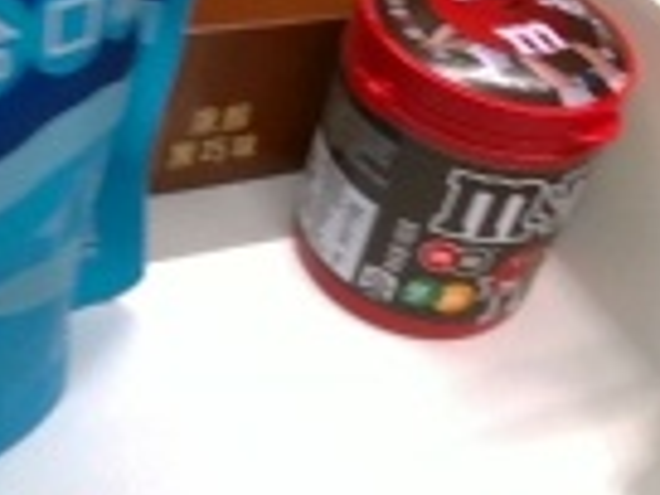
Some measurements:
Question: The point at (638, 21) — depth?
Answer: The camera is 25.5 centimetres from the point at (638, 21).

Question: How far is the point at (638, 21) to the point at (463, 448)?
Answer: ~11.0 centimetres

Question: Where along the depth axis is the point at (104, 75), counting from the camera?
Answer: 17.0 centimetres, roughly.

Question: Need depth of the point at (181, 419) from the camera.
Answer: 23.3 centimetres from the camera.

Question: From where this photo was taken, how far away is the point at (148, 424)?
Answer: 23.0 centimetres from the camera.

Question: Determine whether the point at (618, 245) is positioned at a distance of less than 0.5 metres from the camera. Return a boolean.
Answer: true

